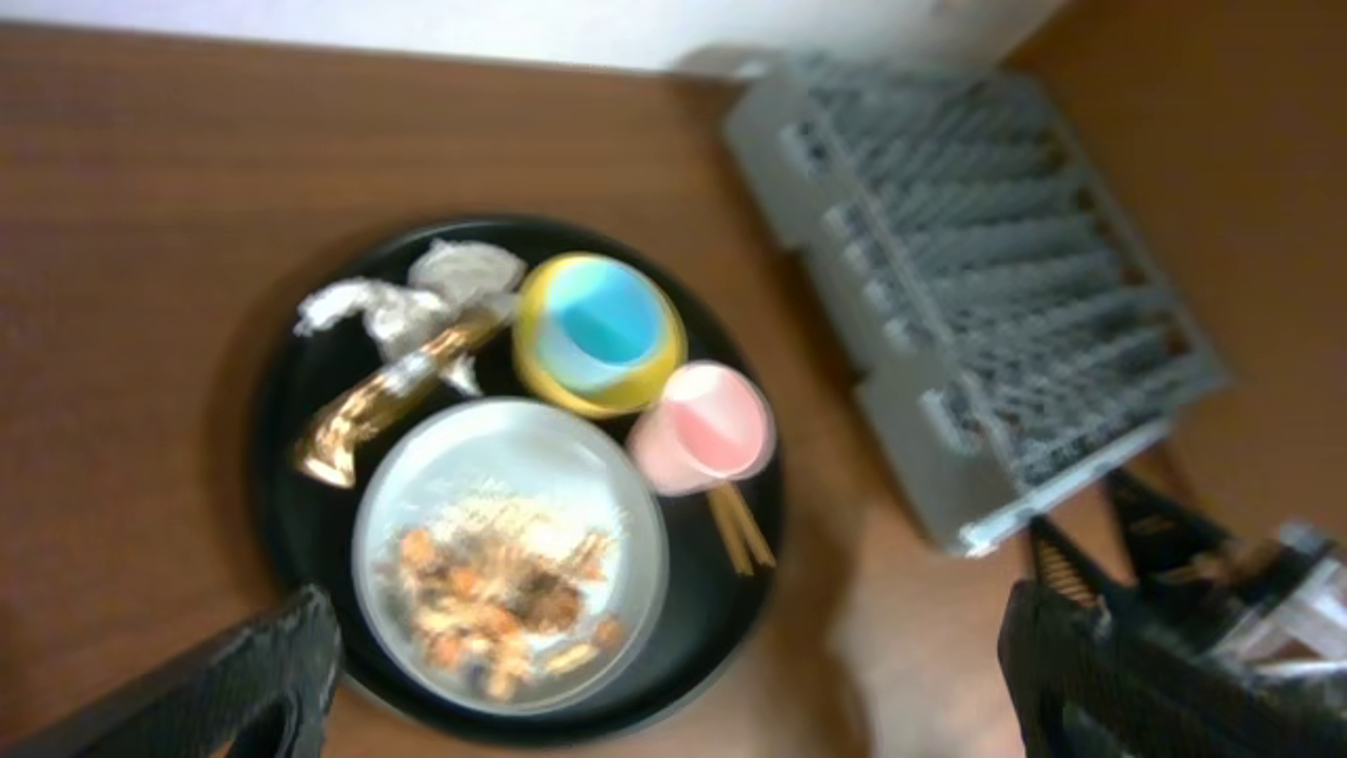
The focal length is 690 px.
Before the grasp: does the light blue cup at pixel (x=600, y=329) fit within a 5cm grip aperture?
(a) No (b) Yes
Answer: (a)
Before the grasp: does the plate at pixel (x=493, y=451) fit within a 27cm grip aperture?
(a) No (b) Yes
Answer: (b)
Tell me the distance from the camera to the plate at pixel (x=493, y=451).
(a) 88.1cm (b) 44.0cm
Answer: (b)
